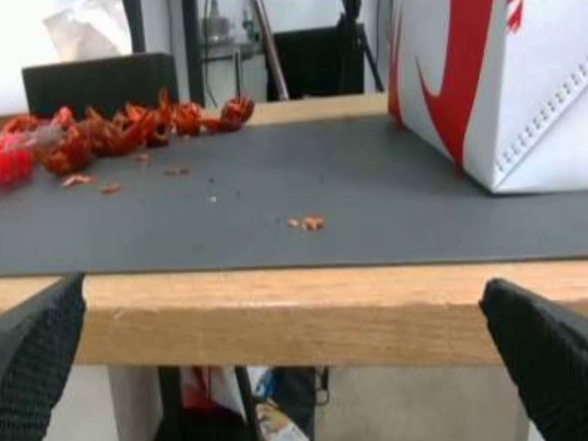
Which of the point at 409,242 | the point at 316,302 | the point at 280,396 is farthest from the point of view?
the point at 280,396

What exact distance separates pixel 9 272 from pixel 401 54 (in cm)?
34.7

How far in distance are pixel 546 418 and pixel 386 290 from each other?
0.321 feet

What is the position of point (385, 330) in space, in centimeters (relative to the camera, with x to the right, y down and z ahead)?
(3.5, 3.3, 19.2)

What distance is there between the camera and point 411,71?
1.377ft

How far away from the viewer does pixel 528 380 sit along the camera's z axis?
0.358 feet

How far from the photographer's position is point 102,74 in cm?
74.7

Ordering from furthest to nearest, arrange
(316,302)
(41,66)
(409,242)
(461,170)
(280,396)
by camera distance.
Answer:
(280,396) > (41,66) > (461,170) > (409,242) > (316,302)

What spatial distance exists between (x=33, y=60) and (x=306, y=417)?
3.045ft

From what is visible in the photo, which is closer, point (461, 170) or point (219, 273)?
point (219, 273)

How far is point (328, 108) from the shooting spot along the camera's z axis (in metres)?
0.696

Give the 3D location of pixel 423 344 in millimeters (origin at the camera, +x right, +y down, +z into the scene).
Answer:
(50, 37, 193)

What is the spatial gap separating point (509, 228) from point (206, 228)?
6.19 inches

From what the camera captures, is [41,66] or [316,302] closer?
[316,302]

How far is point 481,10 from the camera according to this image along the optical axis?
297 mm

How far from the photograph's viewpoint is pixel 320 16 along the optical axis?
2821 mm

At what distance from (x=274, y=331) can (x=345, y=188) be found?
5.75 inches

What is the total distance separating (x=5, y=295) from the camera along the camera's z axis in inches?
8.62

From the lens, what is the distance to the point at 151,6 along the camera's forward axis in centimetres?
116.7

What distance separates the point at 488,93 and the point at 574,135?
0.047 meters

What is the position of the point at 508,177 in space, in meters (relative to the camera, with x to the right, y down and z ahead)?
(0.119, -0.017, 0.286)

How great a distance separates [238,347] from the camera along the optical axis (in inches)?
7.80

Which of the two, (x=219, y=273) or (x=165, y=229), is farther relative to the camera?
(x=165, y=229)
